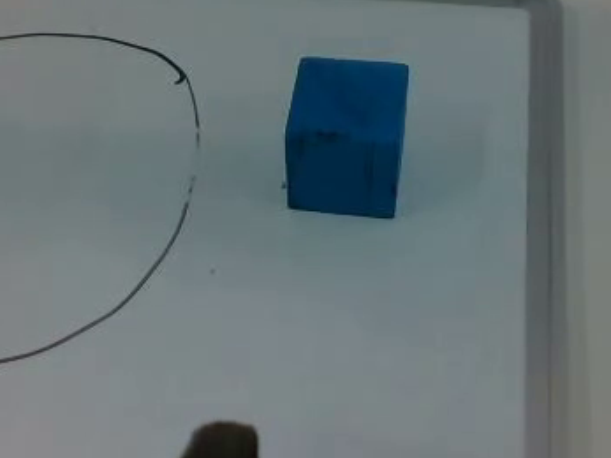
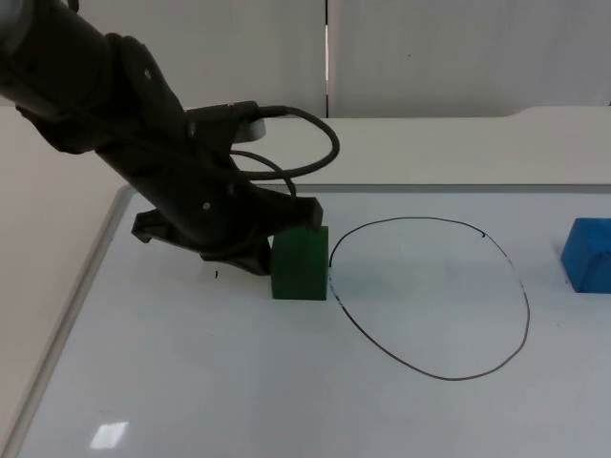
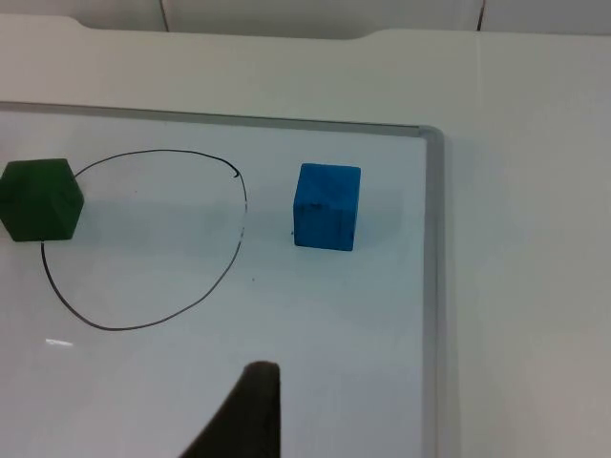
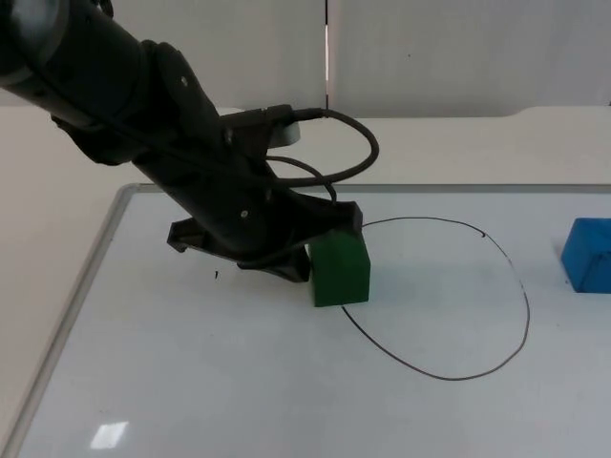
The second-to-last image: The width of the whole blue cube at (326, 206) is 0.05 m.
